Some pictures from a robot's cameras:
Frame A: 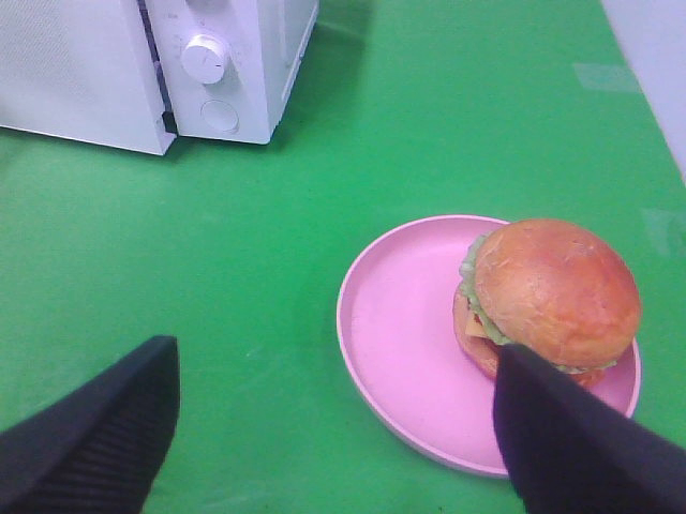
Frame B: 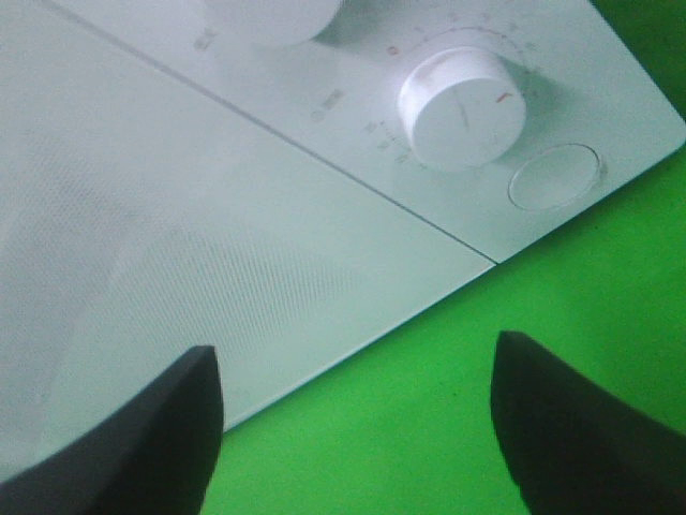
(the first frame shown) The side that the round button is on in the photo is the left.
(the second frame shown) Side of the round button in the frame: right.
